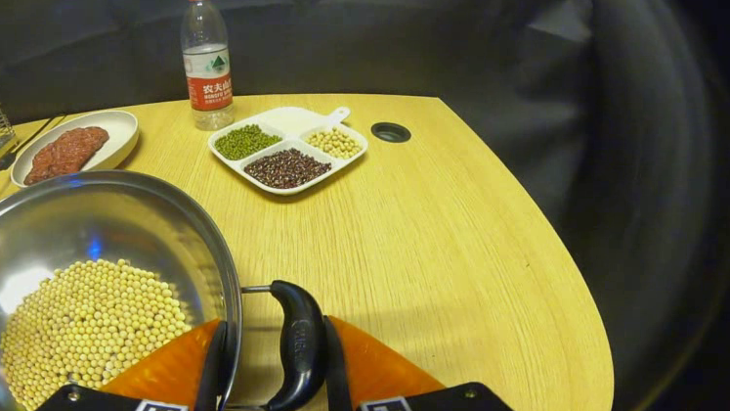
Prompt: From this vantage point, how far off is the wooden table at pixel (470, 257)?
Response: 26.3 cm.

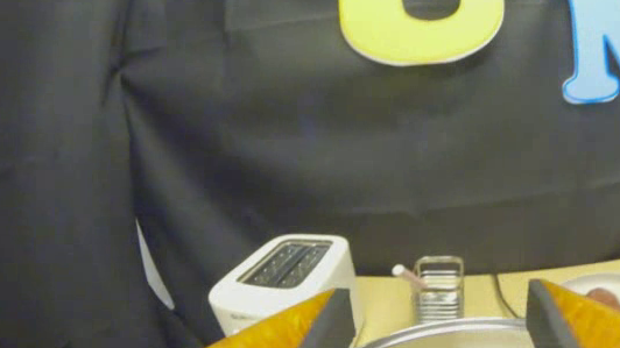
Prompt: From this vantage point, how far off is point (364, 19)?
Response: 60.7 cm.

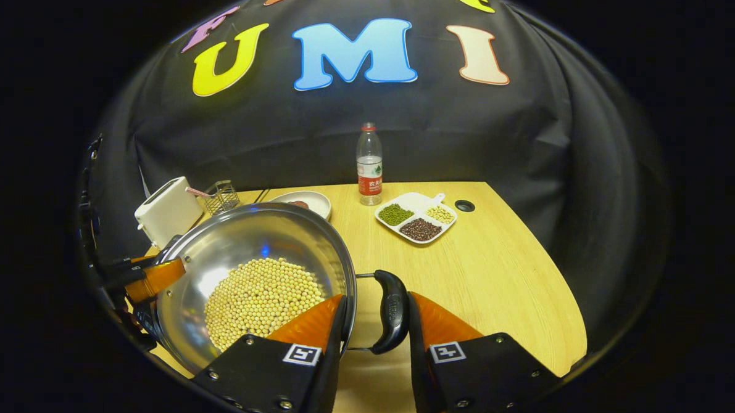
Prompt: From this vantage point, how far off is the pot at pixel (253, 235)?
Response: 22.6 cm.

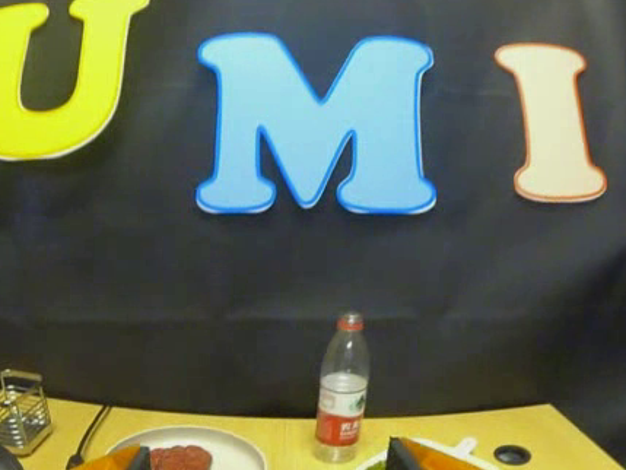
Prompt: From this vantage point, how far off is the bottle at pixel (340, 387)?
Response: 53.3 cm.

